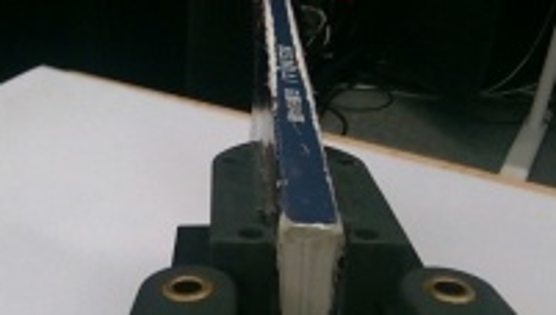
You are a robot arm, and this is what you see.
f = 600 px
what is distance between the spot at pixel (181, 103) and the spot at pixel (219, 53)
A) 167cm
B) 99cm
B)

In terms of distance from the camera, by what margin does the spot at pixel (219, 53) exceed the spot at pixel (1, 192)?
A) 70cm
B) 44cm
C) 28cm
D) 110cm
D)

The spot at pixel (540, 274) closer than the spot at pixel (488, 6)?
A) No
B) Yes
B)

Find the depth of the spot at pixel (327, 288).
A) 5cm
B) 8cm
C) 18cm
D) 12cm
B)

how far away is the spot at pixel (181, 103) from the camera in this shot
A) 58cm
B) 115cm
A)

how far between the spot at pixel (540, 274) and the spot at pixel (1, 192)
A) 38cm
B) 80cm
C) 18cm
A)

